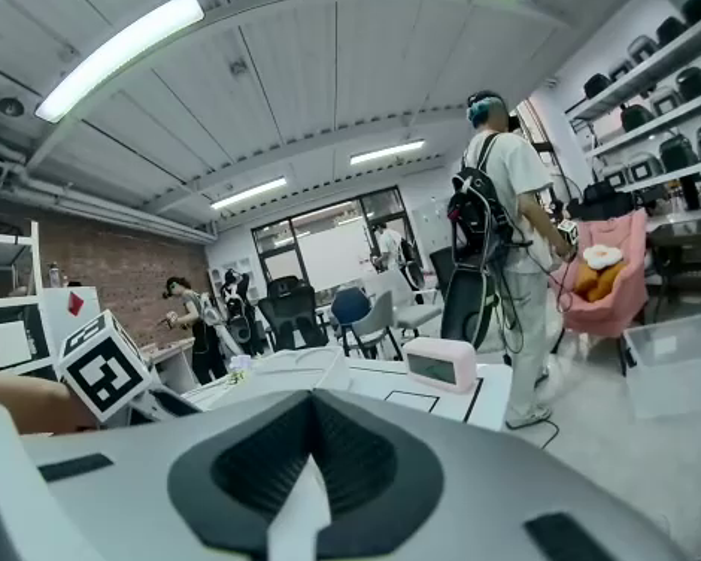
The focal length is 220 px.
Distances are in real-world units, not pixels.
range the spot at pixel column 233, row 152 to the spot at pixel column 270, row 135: 0.54 meters
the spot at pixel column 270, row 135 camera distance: 2.34 meters
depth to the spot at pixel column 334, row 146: 3.08 meters
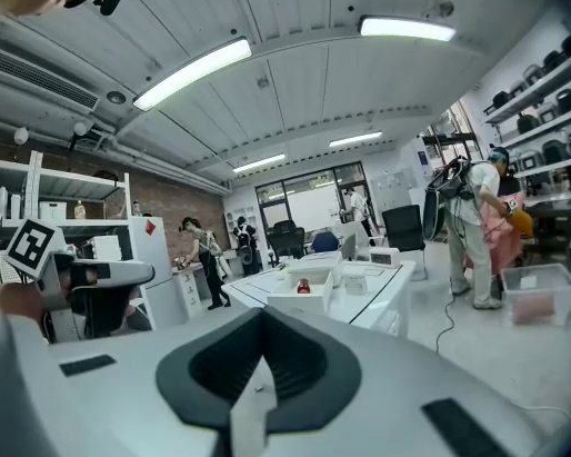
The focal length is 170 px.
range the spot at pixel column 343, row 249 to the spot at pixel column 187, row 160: 3.45 meters
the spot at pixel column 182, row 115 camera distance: 1.82 meters
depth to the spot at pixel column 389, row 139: 4.08 meters
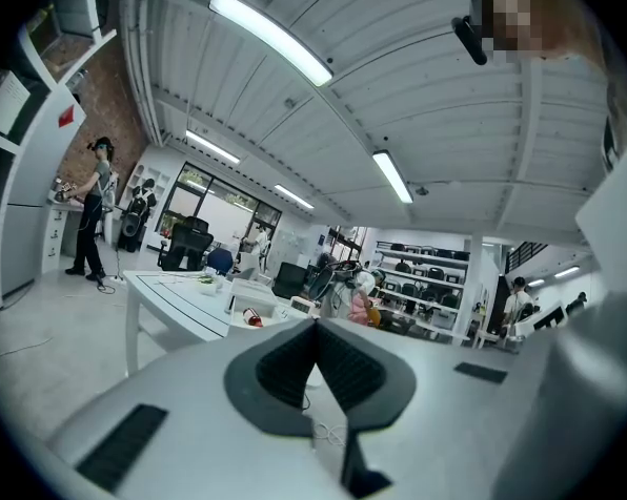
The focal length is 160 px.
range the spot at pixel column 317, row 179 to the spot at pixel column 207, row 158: 2.99 meters
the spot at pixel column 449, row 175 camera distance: 1.76 meters
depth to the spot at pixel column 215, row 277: 0.70 meters
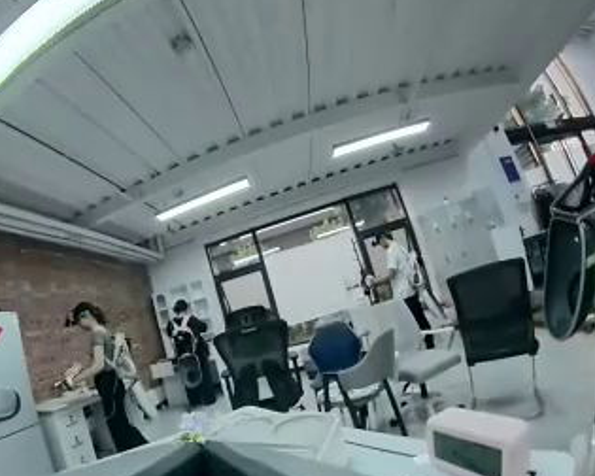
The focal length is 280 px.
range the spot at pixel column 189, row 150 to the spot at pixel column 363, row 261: 2.77 meters
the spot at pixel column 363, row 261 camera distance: 4.25 meters
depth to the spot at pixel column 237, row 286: 4.05 meters
